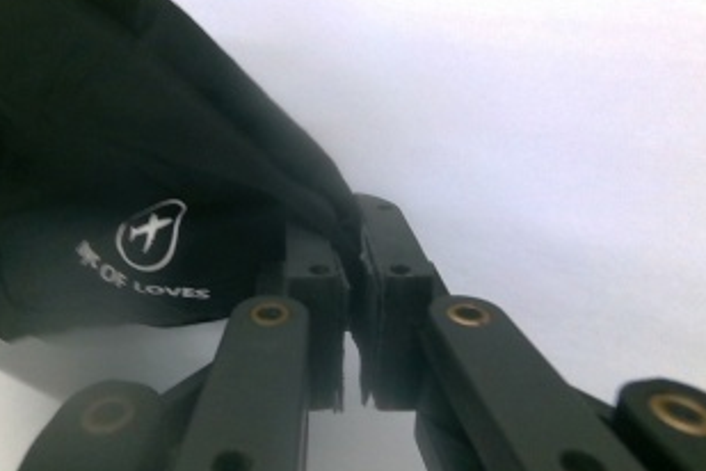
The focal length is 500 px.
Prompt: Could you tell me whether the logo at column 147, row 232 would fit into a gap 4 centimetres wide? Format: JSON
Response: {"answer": true}

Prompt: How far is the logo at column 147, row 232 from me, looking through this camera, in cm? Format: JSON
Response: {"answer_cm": 14.1}

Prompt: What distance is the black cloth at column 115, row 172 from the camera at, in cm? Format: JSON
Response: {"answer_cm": 13.8}

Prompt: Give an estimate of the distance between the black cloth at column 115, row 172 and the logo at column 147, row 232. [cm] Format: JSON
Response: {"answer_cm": 1.9}

